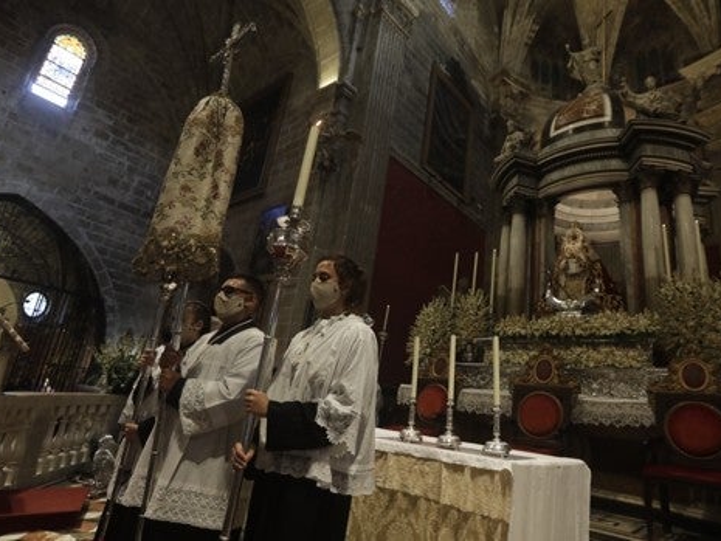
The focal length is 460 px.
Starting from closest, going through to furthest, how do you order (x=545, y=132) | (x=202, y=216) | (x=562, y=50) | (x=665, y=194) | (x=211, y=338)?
(x=211, y=338)
(x=202, y=216)
(x=665, y=194)
(x=545, y=132)
(x=562, y=50)

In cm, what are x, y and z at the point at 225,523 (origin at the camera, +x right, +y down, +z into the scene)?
(-41, 78, 145)

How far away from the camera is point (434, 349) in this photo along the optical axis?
5638 mm

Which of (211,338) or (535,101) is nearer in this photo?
(211,338)

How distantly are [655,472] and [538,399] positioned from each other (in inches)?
42.2

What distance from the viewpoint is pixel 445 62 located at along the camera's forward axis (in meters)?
10.7

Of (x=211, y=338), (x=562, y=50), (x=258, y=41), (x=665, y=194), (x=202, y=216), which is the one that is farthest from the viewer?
(x=562, y=50)

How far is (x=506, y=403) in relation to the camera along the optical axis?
491 centimetres

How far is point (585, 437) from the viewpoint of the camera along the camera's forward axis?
4610 millimetres

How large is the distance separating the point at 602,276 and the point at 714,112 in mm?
6880

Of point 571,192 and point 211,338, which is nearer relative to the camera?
point 211,338

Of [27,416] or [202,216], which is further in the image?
[27,416]

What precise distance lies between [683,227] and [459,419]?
350cm

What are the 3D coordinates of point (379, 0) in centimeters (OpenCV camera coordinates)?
(38, -533, 908)

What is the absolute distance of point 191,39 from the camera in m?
12.8

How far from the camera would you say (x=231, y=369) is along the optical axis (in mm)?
2117

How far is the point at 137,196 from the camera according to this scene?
40.4 ft

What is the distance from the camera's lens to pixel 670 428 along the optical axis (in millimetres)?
3468

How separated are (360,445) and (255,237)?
811cm

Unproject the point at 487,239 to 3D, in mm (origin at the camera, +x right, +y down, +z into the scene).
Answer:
(3149, -764, 11165)

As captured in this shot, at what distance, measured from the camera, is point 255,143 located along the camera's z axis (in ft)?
35.5

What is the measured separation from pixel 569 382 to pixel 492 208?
7975 mm

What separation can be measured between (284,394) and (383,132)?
717cm
